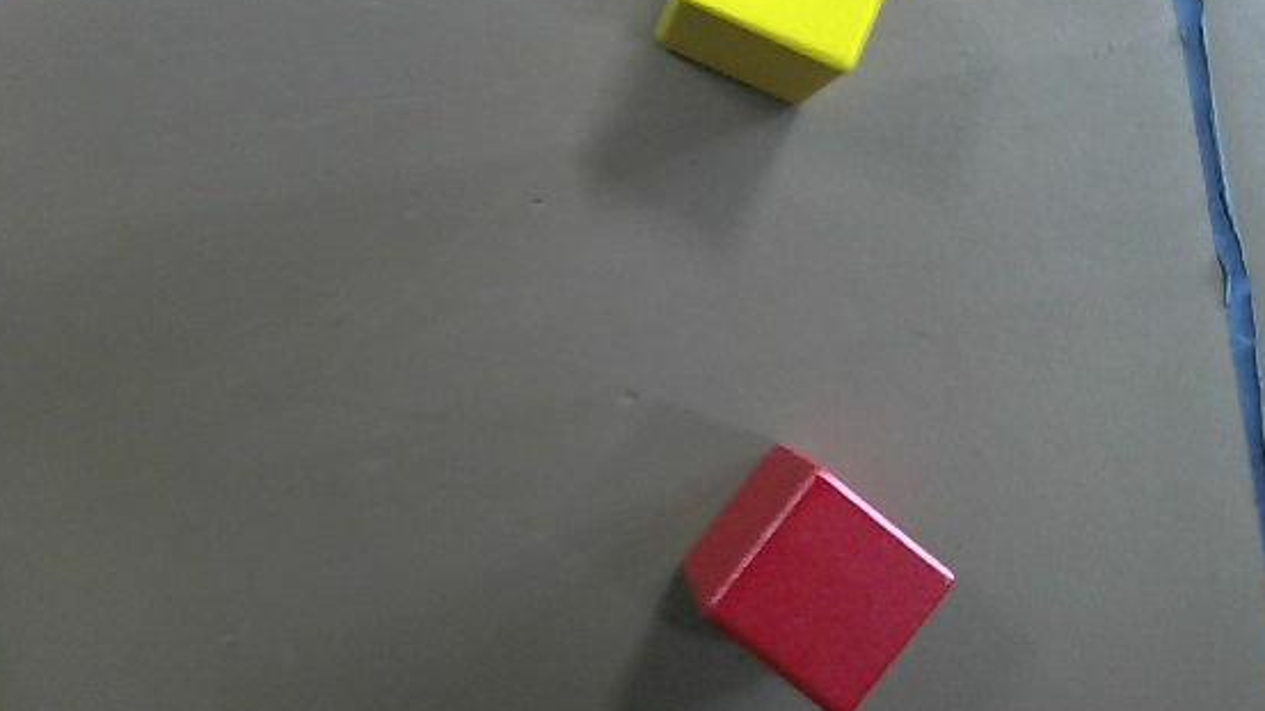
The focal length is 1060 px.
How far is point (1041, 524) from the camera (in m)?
0.33
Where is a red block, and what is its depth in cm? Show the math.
Location: (804, 572)
Edges: (725, 510), (899, 648)
Size in the image = sqrt((899 - 725)^2 + (648 - 510)^2) = 222 px
Real size ≈ 6.1 cm
Depth = focal length * real size / size in the image = 1060 * 6.1 / 222 = 29.1 cm
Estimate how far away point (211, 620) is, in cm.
31.1
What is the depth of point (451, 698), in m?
0.32
